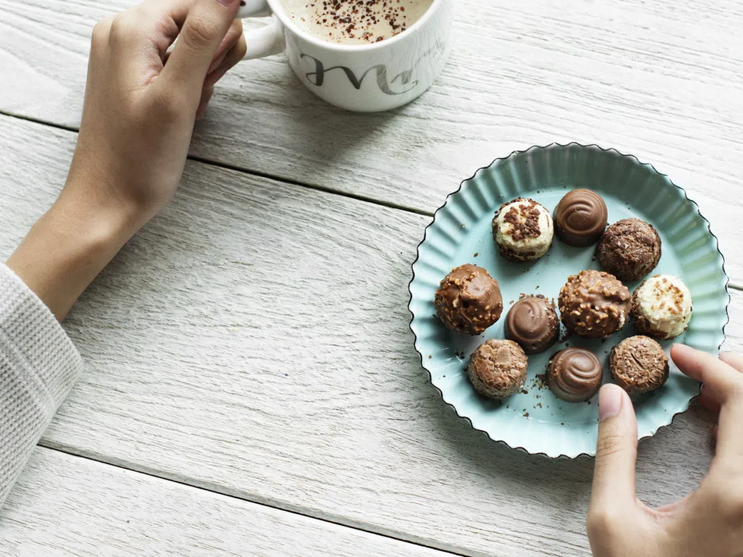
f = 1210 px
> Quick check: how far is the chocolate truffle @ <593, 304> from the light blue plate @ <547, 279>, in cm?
3.4 cm
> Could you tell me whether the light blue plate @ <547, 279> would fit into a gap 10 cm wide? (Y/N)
N
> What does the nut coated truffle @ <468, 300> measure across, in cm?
3.2 cm
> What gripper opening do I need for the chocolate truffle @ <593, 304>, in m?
0.033 m
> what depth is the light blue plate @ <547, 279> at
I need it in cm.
59.1 cm
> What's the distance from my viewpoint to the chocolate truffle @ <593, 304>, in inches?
22.2 in
